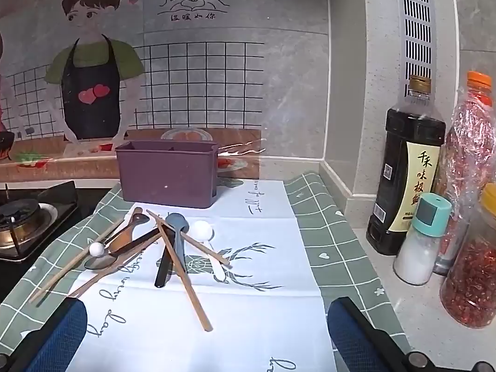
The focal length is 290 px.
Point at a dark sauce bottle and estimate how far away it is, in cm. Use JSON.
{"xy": [407, 174], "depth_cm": 31.4}
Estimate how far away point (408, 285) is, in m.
0.310
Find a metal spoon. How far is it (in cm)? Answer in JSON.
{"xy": [100, 263], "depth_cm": 35.8}
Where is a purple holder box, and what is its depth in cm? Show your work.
Position in the image: (167, 174)
Endpoints: (119, 169), (217, 175)
Apparent size = sqrt((217 - 119)**2 + (175 - 169)**2) = 98 px
Actual size ~ 18.3 cm
Distance = focal length * actual size / apparent size = 290 * 18.3 / 98 = 54.2 cm
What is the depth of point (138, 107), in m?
0.601
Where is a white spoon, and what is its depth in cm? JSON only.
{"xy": [202, 231], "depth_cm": 44.3}
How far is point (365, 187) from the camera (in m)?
0.429
